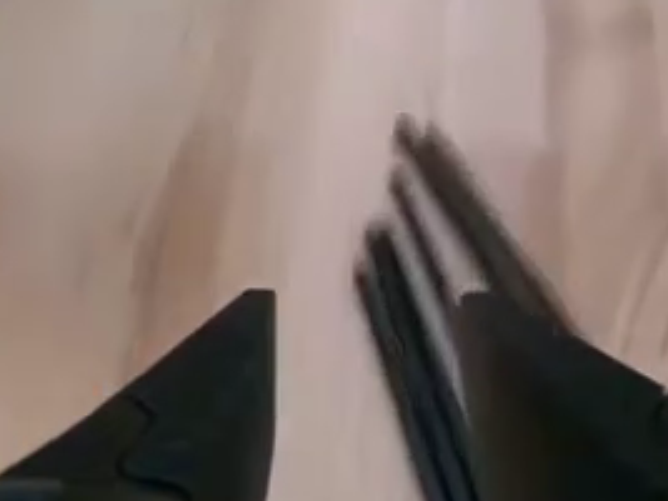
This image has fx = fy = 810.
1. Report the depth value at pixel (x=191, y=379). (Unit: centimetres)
Its depth is about 7.9cm.
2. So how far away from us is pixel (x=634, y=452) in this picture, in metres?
0.066m.
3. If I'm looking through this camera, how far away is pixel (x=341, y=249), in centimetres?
Pixel (x=341, y=249) sits about 27.8cm away.
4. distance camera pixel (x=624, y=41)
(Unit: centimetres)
Its depth is about 35.6cm.
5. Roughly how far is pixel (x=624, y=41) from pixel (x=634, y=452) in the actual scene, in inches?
Estimated: 12.9in.
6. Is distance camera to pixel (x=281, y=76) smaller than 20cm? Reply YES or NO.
NO
